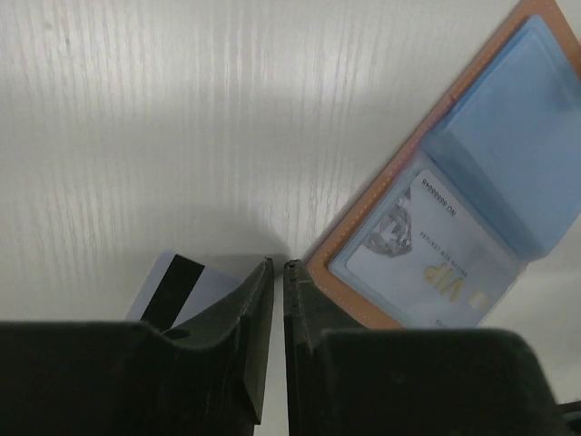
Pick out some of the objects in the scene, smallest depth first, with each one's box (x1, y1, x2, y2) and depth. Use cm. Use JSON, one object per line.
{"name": "white VIP card", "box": [125, 251, 241, 332], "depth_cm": 14.3}
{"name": "white VIP card", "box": [330, 162, 522, 328], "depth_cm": 16.0}
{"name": "brown card holder", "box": [308, 0, 581, 329], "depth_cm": 16.1}

